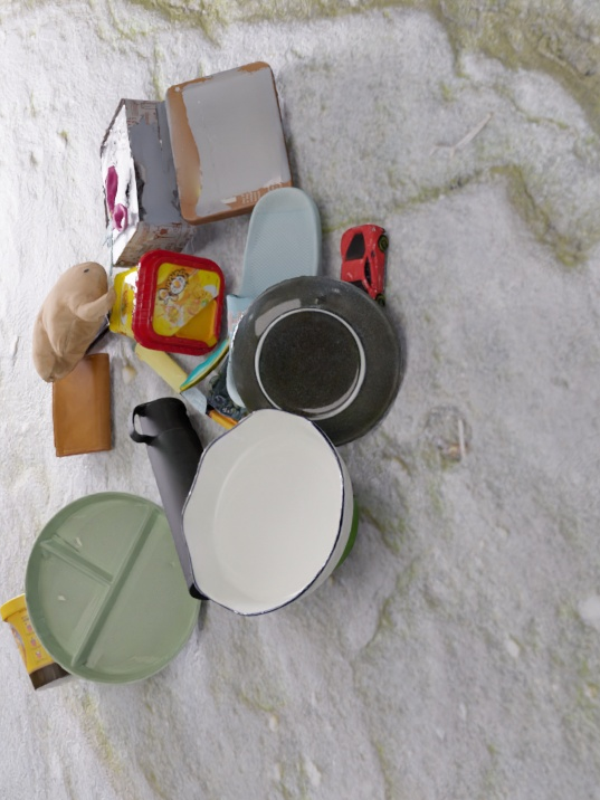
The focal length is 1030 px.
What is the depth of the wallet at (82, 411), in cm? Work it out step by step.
Edges: (87, 355), (90, 453)
Real span parallel to the image plane: about 13.2 cm
Span in the image = sqrt((90 - 87)^2 + (453 - 355)^2) = 98 px
Depth = focal length * real span / span in the image = 1030 * 13.2 / 98 = 138.7 cm
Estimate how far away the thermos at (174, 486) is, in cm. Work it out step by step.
Edges: (135, 407), (208, 599)
Real span parallel to the image plane: about 23.3 cm
Span in the image = sqrt((208 - 135)^2 + (599 - 407)^2) = 205 px
Depth = focal length * real span / span in the image = 1030 * 23.3 / 205 = 117.1 cm
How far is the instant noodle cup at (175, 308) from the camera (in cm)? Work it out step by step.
Edges: (111, 308), (225, 308)
Real span parallel to the image plane: about 13.7 cm
Span in the image = 225 - 111 = 114 px
Depth = focal length * real span / span in the image = 1030 * 13.7 / 114 = 123.8 cm
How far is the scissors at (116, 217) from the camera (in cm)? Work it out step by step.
Edges: (109, 166), (111, 259)
Real span parallel to the image plane: about 11.1 cm
Span in the image = sqrt((111 - 109)^2 + (259 - 166)^2) = 93 px
Depth = focal length * real span / span in the image = 1030 * 11.1 / 93 = 122.9 cm
